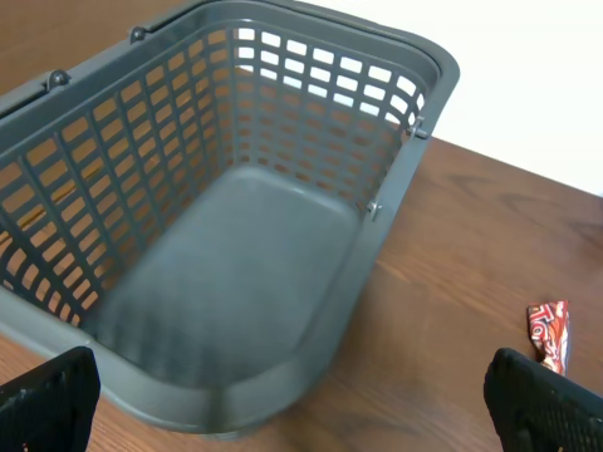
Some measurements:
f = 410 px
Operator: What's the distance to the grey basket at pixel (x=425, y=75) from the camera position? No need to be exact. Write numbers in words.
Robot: Four hundred thirty-one millimetres
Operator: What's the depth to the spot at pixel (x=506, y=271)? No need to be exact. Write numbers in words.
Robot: Five hundred eighty-six millimetres
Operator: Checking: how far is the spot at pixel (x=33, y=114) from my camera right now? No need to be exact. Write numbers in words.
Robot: Three hundred seventeen millimetres
